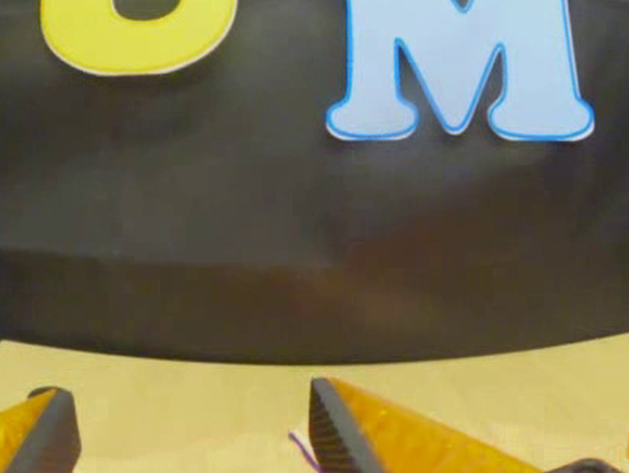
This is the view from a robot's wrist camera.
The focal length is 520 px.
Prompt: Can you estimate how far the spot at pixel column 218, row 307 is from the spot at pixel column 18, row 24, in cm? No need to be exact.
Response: That's roughly 57 cm.

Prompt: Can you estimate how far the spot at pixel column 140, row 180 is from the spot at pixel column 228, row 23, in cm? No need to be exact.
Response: That's roughly 28 cm.

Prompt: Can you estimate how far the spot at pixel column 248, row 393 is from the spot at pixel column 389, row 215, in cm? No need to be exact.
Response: That's roughly 33 cm.

